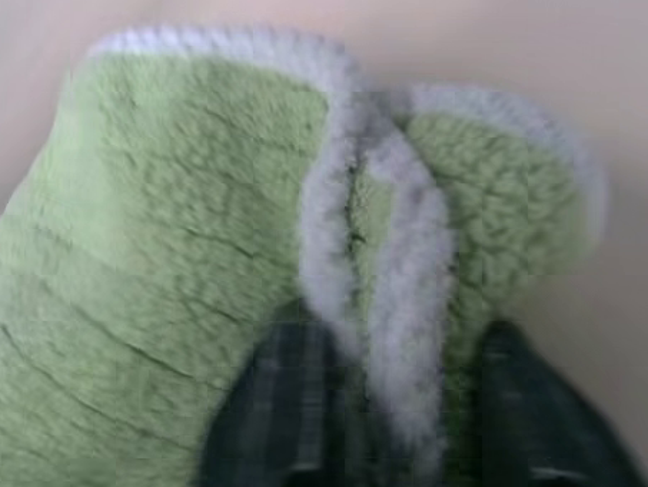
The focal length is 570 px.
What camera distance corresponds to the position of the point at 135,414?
95 mm

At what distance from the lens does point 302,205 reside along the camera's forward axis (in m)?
0.09

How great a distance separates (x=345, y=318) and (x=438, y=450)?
0.068 feet

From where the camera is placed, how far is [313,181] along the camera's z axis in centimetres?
8.7

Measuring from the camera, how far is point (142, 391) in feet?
0.32

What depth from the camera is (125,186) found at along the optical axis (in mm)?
108

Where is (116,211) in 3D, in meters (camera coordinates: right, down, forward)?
(-0.039, -0.006, 0.109)

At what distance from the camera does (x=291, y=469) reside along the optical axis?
6.1 centimetres

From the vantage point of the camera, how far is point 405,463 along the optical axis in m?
0.07

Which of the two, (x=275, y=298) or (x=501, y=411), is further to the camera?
(x=275, y=298)

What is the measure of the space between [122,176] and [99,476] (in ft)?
0.17

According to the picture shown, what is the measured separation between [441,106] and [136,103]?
2.28 inches

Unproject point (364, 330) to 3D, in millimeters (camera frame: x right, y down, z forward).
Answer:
(6, 12, 77)

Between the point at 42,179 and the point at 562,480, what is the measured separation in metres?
0.12

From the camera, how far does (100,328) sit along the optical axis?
0.10m

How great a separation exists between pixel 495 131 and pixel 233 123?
45 mm

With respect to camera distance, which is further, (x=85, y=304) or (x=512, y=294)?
(x=85, y=304)

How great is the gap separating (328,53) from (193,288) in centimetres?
4.6

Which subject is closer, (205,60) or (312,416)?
(312,416)

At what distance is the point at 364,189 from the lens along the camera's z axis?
0.08m

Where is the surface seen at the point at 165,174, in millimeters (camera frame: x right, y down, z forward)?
(-28, -12, 103)
